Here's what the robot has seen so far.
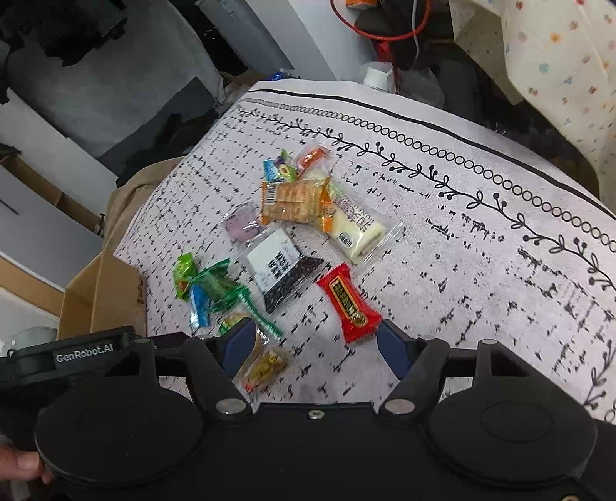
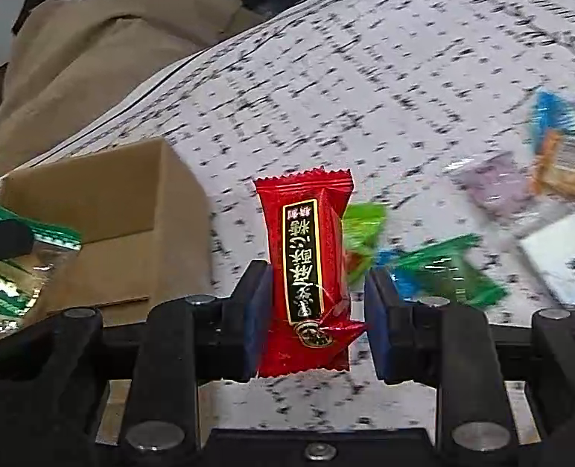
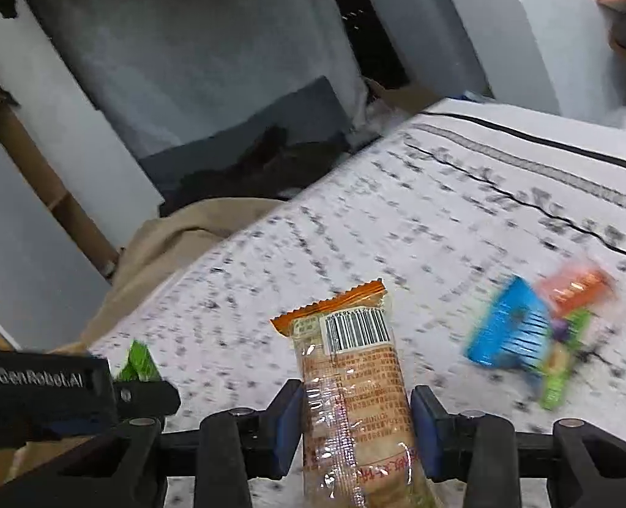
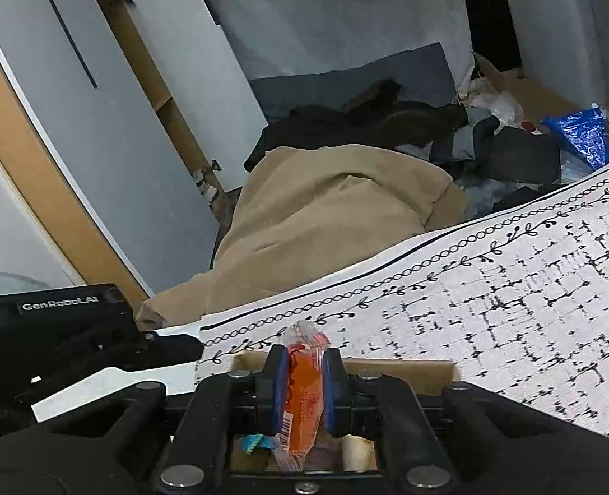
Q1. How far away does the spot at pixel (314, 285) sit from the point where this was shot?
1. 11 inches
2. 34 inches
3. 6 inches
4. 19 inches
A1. 4

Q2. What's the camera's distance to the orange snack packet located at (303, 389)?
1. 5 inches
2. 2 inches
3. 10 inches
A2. 1

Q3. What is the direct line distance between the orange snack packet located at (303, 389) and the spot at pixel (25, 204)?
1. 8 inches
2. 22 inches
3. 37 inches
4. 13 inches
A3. 3

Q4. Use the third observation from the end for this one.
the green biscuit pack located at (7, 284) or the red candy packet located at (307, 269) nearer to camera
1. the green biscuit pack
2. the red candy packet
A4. 2

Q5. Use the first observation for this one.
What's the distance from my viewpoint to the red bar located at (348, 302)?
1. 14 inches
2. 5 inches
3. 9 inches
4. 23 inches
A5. 3

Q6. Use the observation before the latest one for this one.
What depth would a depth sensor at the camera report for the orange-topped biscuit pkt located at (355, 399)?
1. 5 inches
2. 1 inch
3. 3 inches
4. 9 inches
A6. 1

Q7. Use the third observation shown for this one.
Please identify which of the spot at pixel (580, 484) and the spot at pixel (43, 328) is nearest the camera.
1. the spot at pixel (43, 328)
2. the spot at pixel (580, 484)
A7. 2

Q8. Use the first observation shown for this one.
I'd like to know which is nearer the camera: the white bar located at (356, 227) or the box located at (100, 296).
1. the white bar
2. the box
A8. 1

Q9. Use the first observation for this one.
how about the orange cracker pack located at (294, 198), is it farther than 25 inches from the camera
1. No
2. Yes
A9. 1

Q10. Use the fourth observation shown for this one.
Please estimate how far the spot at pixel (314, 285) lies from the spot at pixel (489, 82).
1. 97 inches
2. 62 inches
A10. 2

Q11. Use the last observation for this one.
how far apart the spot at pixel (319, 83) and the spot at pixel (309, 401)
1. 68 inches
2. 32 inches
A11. 1

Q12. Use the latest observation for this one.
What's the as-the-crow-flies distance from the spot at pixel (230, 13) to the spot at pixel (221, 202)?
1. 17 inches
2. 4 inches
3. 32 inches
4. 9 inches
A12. 3

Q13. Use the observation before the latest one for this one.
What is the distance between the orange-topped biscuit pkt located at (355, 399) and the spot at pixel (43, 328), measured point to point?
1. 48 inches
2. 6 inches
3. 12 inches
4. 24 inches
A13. 1

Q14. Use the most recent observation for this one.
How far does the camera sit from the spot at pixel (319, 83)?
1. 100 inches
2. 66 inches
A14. 2

